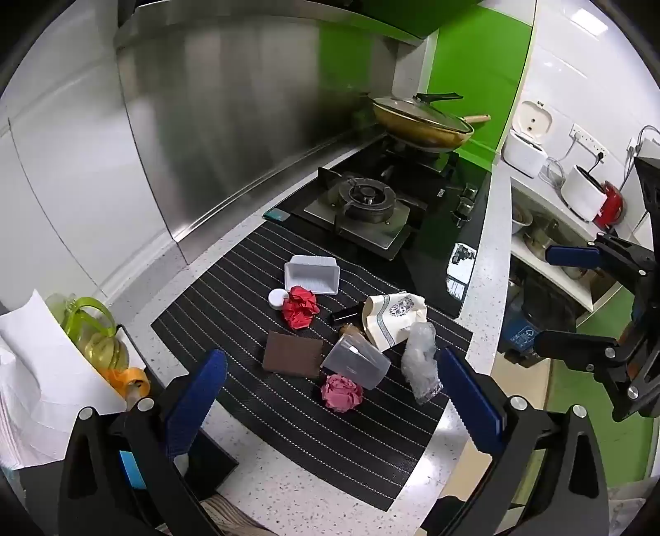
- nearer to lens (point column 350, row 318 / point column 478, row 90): point column 350, row 318
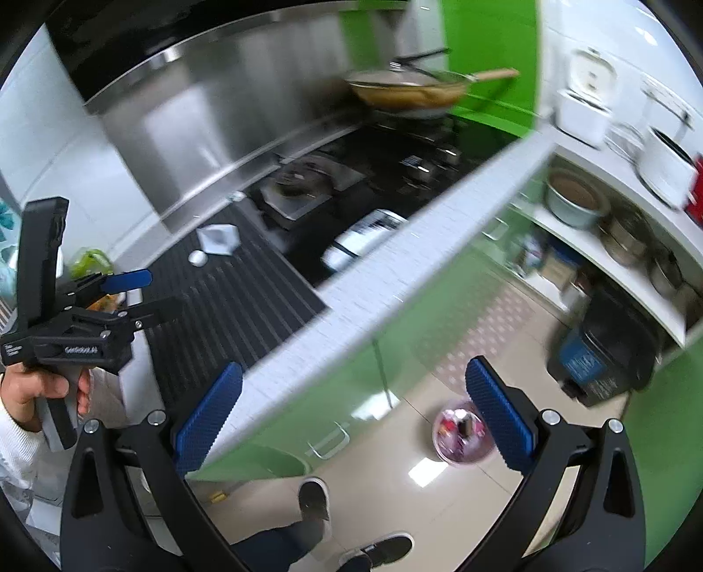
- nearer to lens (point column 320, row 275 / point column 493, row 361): point column 320, row 275
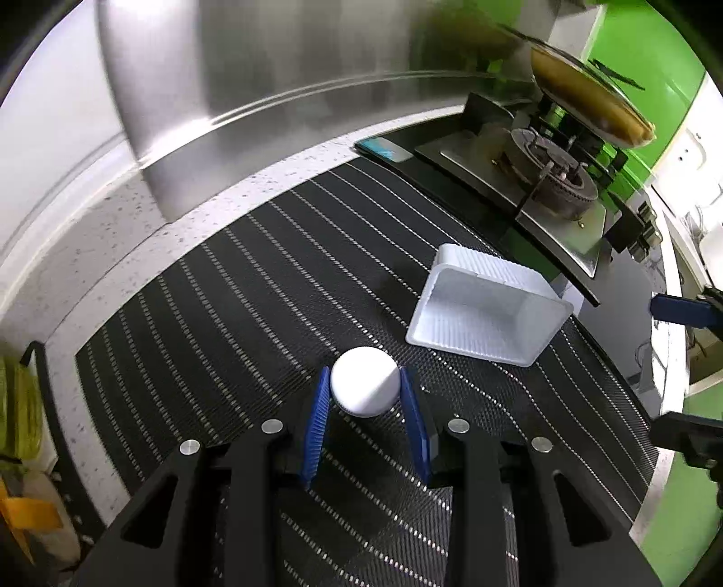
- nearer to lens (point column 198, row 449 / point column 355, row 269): point column 198, row 449
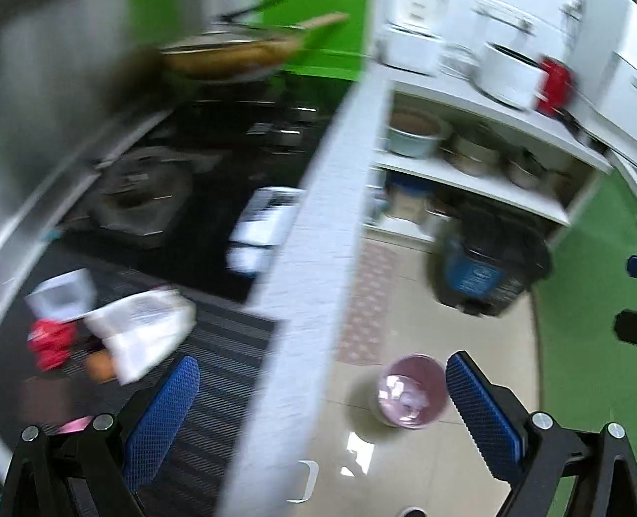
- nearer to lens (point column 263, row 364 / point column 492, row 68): point column 263, row 364
